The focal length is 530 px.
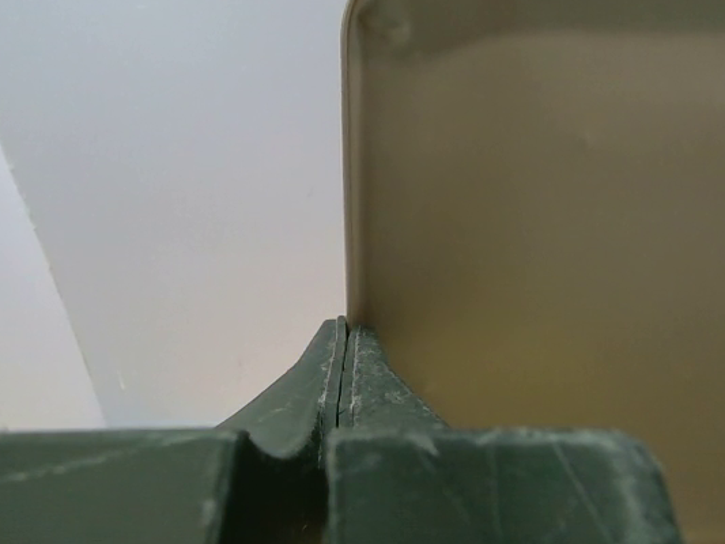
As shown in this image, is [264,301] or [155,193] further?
[264,301]

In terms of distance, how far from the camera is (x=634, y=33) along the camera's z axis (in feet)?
0.395

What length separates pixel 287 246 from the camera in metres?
0.638

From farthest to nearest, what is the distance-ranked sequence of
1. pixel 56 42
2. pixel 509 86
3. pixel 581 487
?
1. pixel 56 42
2. pixel 509 86
3. pixel 581 487

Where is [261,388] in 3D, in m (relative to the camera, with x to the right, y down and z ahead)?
(-0.137, 0.159, 0.729)

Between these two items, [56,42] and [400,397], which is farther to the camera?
[56,42]

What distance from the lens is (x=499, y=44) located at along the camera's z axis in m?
0.119

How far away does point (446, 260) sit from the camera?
135 mm

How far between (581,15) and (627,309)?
76 millimetres

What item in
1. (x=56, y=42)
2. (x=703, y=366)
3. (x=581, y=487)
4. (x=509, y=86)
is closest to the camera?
(x=581, y=487)

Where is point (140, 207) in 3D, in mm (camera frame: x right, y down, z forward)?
(-259, -75, 623)

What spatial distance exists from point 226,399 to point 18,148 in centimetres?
39.7

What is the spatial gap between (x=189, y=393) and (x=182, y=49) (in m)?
0.443

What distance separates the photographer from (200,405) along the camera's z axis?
0.746 m

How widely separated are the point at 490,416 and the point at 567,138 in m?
0.078

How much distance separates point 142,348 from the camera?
0.709m

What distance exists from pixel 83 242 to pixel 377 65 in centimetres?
62.6

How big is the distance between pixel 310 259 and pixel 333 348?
20.85 inches

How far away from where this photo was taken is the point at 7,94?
1.884 feet

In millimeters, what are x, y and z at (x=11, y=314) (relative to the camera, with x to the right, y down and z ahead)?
(-390, 48, 594)

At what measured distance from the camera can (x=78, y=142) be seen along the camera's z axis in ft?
1.946

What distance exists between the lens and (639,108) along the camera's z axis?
0.413 ft

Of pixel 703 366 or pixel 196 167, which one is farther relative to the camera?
pixel 196 167
